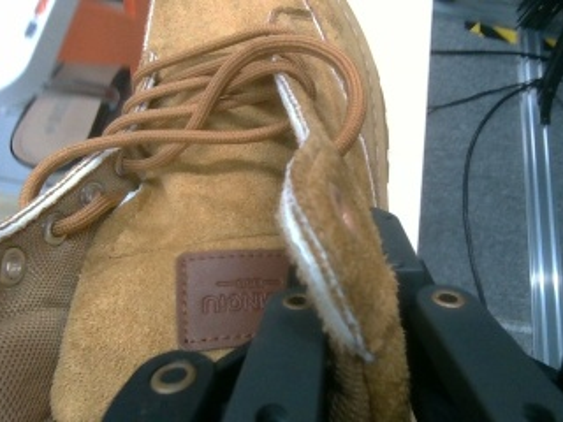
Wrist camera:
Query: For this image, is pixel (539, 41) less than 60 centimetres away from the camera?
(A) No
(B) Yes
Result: A
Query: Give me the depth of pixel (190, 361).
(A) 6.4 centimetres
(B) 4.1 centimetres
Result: A
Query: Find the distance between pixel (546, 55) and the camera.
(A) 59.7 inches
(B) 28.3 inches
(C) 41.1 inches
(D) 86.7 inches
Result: C
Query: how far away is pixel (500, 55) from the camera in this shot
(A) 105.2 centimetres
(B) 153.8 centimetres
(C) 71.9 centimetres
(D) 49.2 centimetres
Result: A
